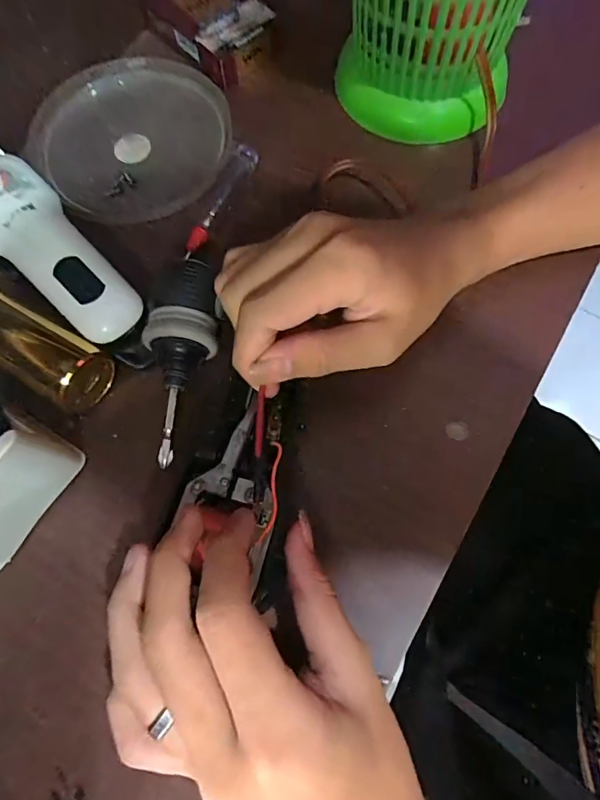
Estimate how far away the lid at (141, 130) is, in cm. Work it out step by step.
Edges: (25, 142), (232, 142)
Actual size ≈ 14.2 cm
Size in pixels = 232 - 25 = 207 px
Focal length ≈ 450 px
Distance = focal length · actual size / size in pixels = 450 · 14.2 / 207 = 30.9 cm
